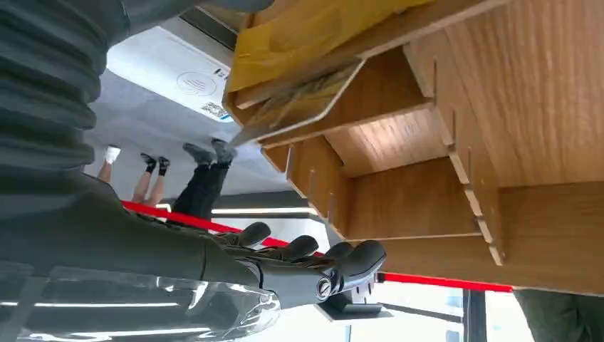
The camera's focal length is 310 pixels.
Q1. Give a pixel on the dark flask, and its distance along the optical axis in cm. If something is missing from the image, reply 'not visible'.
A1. not visible

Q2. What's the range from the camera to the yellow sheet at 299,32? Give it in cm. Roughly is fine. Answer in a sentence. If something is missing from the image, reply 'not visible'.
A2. The camera is 15 cm from the yellow sheet at 299,32.

